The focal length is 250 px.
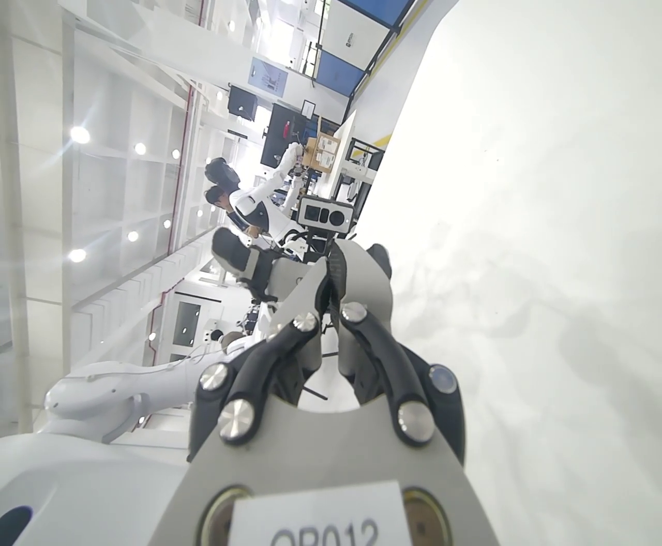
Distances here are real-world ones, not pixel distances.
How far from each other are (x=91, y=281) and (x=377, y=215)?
631.3 cm

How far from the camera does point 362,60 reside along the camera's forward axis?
382.4cm

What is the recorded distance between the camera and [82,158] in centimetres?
394.8

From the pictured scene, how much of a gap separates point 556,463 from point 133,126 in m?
6.721

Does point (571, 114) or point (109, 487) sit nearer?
point (571, 114)

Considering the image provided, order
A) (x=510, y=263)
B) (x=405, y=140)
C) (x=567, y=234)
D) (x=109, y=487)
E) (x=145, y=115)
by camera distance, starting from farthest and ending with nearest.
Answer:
(x=145, y=115) > (x=405, y=140) > (x=109, y=487) > (x=510, y=263) > (x=567, y=234)

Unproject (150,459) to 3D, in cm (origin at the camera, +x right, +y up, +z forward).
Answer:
(-26.5, -28.6, 32.5)

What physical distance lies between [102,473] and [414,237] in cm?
50.4

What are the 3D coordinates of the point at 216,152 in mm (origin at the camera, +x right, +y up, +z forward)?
(-2993, 2703, 5806)

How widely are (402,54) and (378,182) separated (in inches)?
121.54

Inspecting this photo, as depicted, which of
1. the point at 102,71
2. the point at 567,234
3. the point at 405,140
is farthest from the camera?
the point at 102,71

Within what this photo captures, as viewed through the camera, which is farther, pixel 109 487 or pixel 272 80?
pixel 272 80

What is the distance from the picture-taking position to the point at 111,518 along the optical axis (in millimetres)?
239

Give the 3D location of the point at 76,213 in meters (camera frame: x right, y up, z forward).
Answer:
(-4.607, 0.812, 4.041)

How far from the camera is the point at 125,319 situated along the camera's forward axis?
5.074 m

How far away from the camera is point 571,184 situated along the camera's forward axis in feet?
0.575

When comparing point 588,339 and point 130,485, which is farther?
point 130,485

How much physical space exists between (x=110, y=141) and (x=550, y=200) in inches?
257.77

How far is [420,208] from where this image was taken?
1.189 ft

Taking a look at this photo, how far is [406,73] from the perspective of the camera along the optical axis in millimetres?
2408

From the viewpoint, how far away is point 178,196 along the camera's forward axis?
5.668 metres

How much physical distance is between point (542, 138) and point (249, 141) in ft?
20.991

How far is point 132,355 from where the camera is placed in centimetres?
555.3
